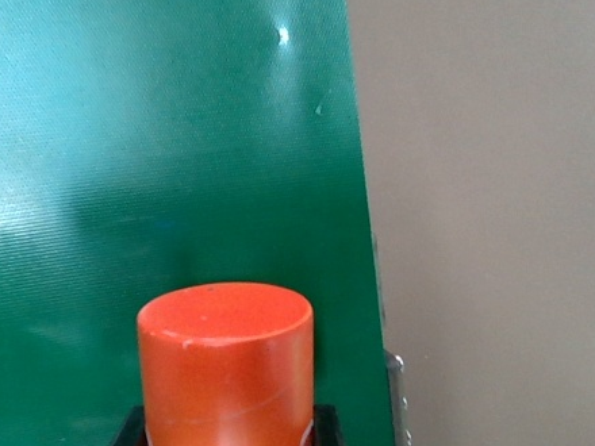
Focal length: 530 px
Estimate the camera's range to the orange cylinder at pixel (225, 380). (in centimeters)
The camera is 12 centimeters from the orange cylinder at pixel (225, 380).

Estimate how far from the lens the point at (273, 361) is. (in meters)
It's 0.12 meters away.

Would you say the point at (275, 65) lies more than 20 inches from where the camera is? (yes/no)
No.

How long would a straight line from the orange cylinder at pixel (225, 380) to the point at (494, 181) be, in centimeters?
Estimated: 20 centimeters.

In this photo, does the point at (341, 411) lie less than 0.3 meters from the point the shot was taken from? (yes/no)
Yes.

